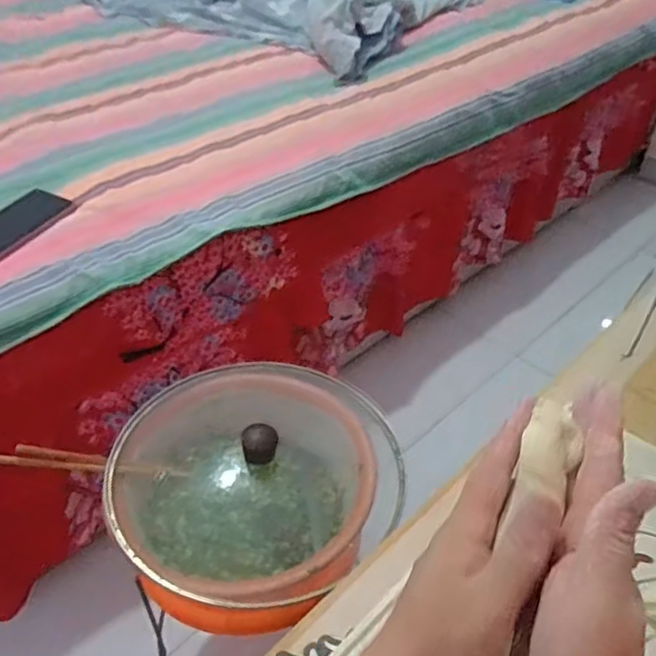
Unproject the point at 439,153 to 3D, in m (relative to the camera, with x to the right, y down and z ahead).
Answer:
(0.213, -0.324, 1.234)

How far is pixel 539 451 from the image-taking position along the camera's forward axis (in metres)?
0.28

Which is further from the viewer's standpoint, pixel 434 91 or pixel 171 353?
pixel 434 91

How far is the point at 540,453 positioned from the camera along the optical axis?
0.28 metres

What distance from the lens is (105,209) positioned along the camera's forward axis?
38.42 inches

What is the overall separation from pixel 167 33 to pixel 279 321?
2.476 ft

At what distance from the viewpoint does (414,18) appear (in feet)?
5.03

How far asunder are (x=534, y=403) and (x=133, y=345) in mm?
737

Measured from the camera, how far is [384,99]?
1242 mm

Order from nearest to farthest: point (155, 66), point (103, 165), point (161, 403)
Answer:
1. point (161, 403)
2. point (103, 165)
3. point (155, 66)

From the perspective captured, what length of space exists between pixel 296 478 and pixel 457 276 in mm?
868

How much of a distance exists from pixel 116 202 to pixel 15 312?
0.26m

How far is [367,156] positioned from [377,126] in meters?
0.09

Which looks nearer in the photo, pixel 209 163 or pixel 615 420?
pixel 615 420

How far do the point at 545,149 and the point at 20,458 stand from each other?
4.333 ft

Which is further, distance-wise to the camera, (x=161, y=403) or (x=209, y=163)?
(x=209, y=163)

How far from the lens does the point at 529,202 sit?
62.07 inches

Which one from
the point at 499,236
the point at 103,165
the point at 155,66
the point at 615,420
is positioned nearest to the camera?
the point at 615,420

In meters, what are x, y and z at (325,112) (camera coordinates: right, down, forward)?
(-0.001, -0.376, 1.184)

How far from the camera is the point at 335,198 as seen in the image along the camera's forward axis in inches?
43.37

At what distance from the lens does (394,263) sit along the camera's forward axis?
1.30 metres

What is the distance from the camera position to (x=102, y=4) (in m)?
1.57

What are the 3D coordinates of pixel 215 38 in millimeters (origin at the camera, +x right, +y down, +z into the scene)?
(-233, -602, 1444)
